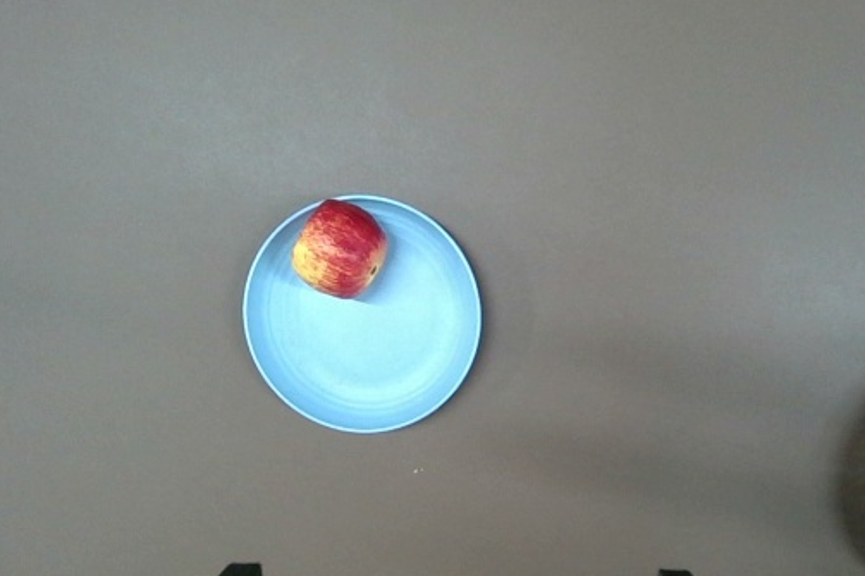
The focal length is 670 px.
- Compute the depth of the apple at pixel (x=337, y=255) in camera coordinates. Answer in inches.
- 19.8 in.
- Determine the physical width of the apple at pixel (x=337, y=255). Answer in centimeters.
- 6.7 cm.
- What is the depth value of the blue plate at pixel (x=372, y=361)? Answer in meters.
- 0.584 m.
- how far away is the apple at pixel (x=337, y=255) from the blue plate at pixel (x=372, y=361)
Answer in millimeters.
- 114 mm.
